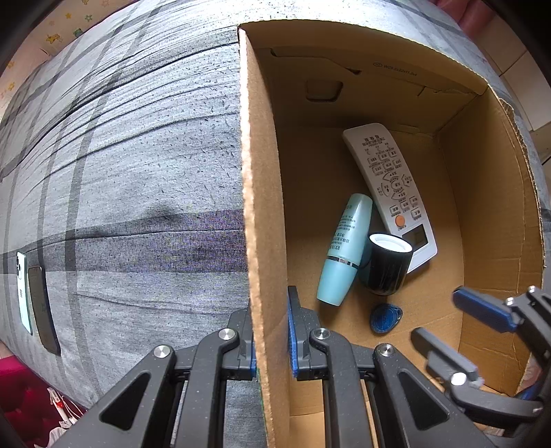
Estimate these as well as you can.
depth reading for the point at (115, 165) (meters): 0.193
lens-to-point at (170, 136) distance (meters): 0.191
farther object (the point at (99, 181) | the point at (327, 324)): point at (99, 181)
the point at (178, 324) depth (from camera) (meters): 0.171
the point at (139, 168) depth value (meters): 0.190
